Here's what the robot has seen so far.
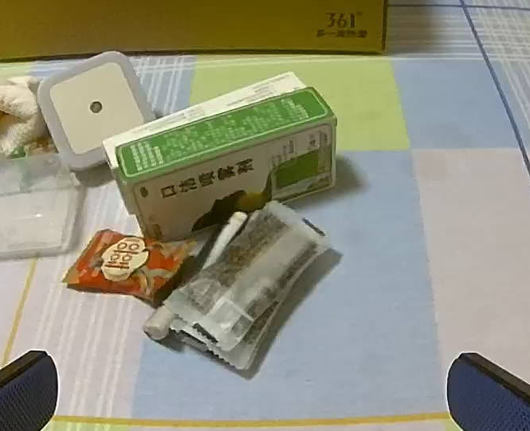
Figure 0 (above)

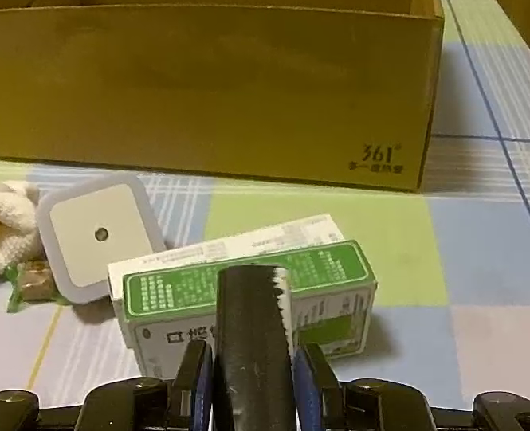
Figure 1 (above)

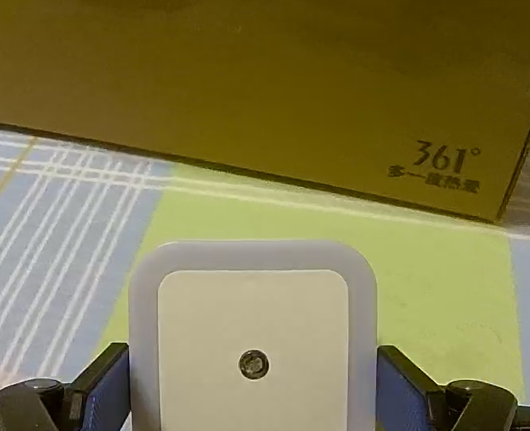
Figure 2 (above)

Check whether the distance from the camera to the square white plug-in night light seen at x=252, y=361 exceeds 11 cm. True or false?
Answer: true
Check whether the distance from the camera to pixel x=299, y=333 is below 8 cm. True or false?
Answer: false
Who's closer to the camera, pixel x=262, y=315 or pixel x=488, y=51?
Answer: pixel x=262, y=315
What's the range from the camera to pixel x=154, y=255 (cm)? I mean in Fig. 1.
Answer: approximately 30.6 cm
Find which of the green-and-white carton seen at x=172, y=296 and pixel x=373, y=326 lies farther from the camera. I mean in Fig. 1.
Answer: pixel x=373, y=326
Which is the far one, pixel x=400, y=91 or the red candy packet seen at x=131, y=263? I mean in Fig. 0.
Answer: pixel x=400, y=91
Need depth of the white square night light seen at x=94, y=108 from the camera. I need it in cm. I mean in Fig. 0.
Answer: approximately 35.9 cm
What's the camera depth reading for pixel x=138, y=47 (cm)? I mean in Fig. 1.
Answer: approximately 35.5 cm
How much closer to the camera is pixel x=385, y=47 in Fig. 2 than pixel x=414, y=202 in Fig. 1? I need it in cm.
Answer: 20.5 cm
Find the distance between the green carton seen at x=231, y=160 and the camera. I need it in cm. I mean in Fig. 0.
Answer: approximately 30.4 cm
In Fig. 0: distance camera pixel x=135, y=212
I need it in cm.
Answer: approximately 30.6 cm
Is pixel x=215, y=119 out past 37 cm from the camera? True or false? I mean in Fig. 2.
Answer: false
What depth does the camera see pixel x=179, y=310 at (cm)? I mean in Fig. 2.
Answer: approximately 13.4 cm
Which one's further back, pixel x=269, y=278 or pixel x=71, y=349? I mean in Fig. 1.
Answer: pixel x=71, y=349
